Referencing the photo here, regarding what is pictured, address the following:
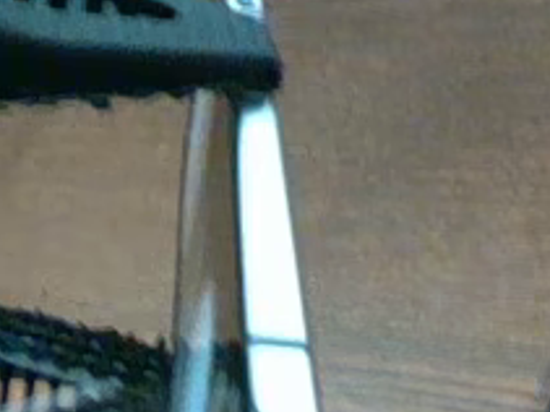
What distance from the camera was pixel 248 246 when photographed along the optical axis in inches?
3.77

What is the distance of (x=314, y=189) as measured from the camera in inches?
13.08

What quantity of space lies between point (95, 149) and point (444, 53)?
19.0cm

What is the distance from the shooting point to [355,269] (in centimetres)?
31.4

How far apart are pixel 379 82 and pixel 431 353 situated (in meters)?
0.10

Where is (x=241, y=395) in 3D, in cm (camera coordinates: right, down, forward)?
(-0.3, 1.8, 8.0)

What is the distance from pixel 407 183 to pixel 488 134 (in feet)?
0.11

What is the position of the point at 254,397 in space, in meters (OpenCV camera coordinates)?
(-0.002, 0.018, 0.078)

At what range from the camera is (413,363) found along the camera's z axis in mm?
293

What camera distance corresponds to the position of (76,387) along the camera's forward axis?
0.17 meters

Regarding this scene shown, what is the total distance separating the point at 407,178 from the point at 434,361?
6.6 centimetres

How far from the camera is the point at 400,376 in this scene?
29.6 cm

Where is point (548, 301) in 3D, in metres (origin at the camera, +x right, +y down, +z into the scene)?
(0.088, 0.031, 0.266)

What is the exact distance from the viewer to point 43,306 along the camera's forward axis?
16.77 inches

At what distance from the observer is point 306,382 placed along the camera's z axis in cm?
8.0

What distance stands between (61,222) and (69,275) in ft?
0.09

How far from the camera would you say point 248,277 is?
9.1 centimetres
